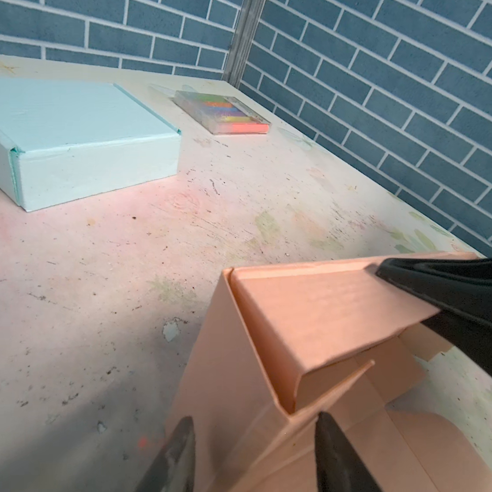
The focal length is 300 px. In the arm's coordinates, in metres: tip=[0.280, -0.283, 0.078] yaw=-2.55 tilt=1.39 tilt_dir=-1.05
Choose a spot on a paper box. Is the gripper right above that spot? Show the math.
Paper box: pixel (310, 338)
Spot straight below the gripper: (250, 428)
Error right in the picture ~ 0.002 m
Error up in the picture ~ 0.006 m
Picture right, in the arm's axes = (cos(yaw), sin(yaw)) = (cos(-2.55), sin(-2.55)) = (-0.830, -0.558)
Picture up, in the arm's axes = (-sin(yaw), cos(yaw)) = (0.558, -0.830)
Move = error right * picture right + error up * picture up = 0.002 * (-0.830, -0.558) + 0.006 * (0.558, -0.830) = (0.002, -0.006) m
Goal = tip + move = (0.280, -0.283) + (0.002, -0.006) = (0.282, -0.289) m
Length of the move = sqrt(0.002**2 + (-0.006)**2) = 0.006 m
Lined up (within 0.02 m)? 0.006 < 0.02, so yes
